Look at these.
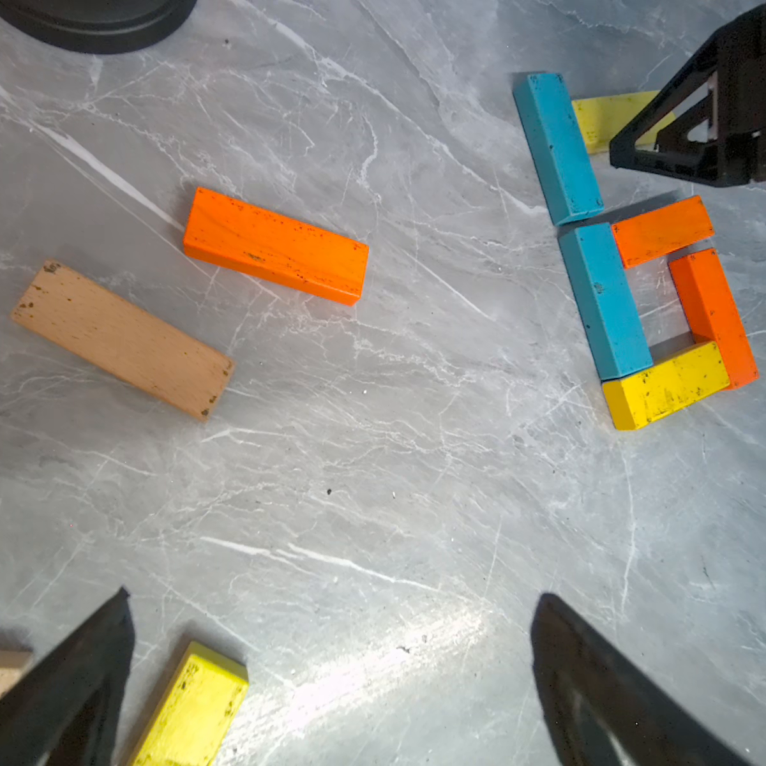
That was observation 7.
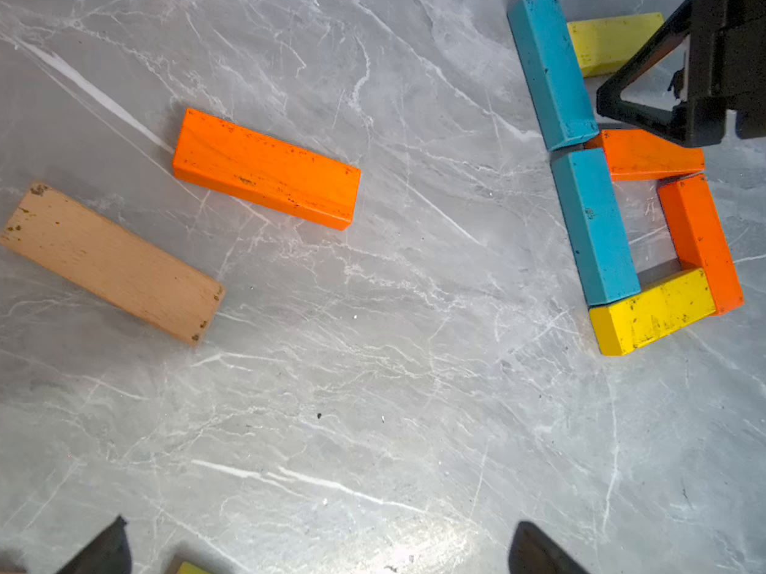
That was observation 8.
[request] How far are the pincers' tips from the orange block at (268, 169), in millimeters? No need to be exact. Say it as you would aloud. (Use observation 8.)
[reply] one hundred fifty-six millimetres
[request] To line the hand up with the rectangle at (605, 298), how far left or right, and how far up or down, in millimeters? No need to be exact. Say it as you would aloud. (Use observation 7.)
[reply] one hundred sixty-six millimetres right, nine millimetres up
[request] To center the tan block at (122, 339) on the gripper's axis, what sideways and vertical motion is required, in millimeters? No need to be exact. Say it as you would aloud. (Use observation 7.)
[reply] ninety-two millimetres left, eighteen millimetres up
